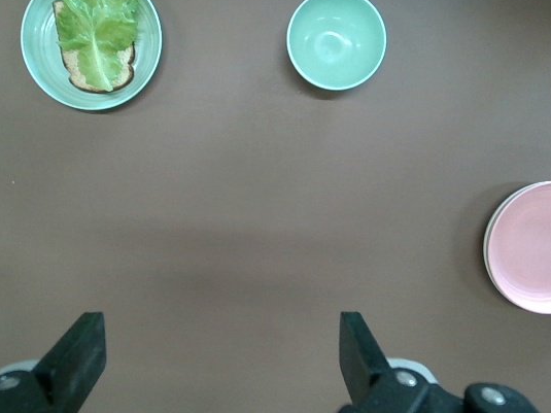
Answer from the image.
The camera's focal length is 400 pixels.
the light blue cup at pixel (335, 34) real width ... 5.3 in.
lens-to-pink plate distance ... 23.2 in.
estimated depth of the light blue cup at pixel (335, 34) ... 22.4 in.
